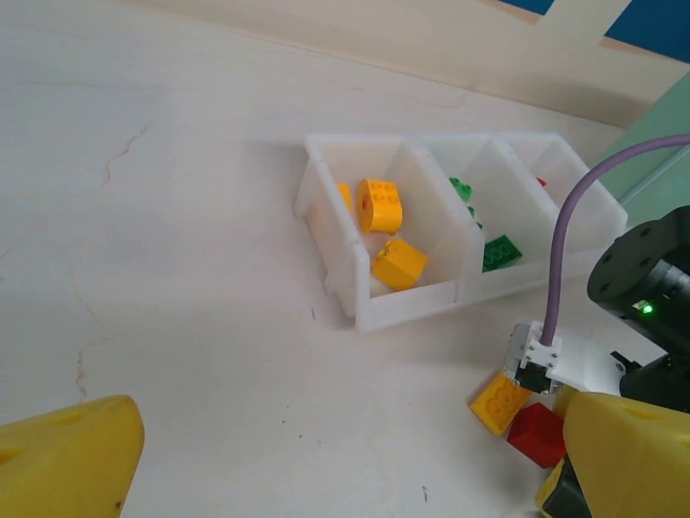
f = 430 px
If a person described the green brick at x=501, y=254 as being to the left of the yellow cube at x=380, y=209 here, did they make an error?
yes
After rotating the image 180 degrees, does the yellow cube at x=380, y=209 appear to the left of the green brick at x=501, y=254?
no
